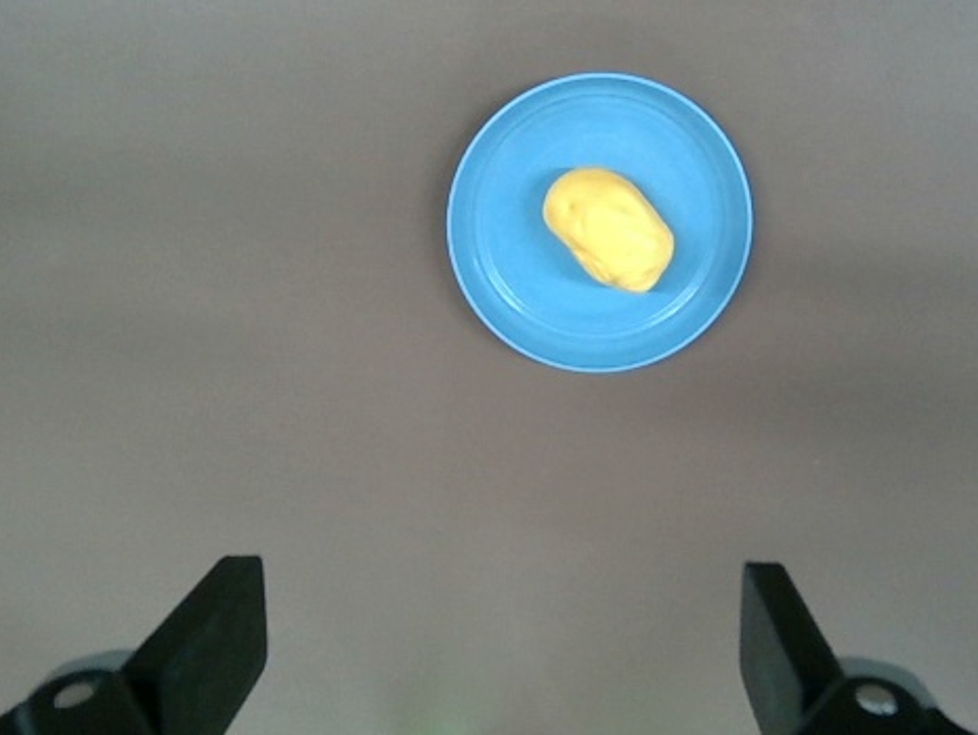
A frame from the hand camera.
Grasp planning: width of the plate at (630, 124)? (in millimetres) 199 millimeters
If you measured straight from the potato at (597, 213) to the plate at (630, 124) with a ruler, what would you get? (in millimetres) 70 millimeters
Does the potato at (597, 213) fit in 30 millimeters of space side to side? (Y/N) N
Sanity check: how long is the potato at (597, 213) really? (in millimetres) 88 millimeters
